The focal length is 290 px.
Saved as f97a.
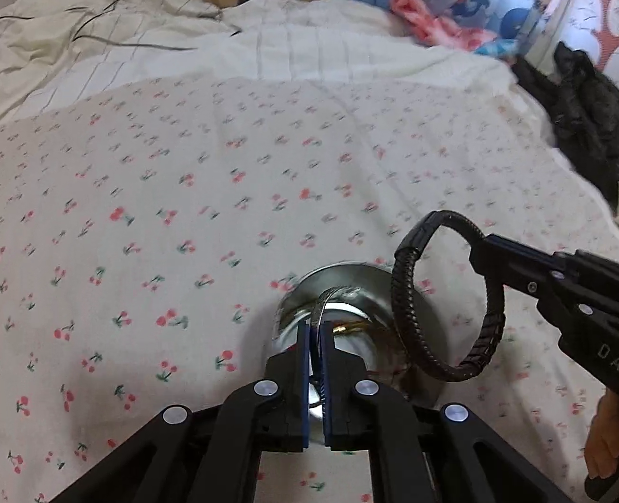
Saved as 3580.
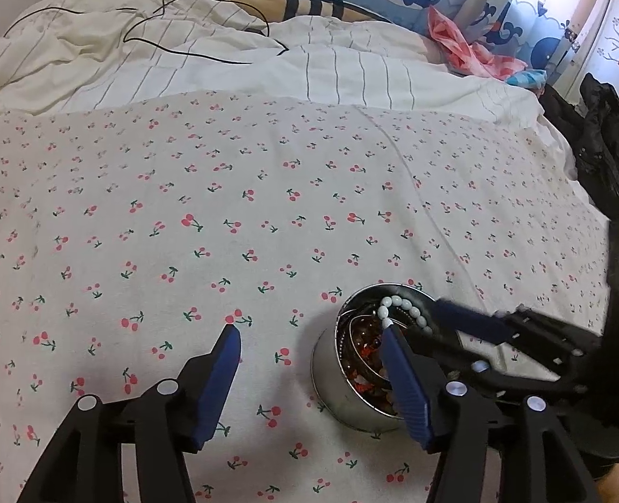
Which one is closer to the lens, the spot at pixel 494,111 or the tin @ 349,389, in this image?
tin @ 349,389

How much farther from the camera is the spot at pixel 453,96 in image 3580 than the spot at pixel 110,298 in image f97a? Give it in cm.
39.2

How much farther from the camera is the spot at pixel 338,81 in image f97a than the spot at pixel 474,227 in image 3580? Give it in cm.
12.0

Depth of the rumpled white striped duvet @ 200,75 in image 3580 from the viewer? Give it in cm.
39.4

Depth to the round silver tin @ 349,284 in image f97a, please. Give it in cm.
17.1

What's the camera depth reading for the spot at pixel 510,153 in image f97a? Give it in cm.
41.5

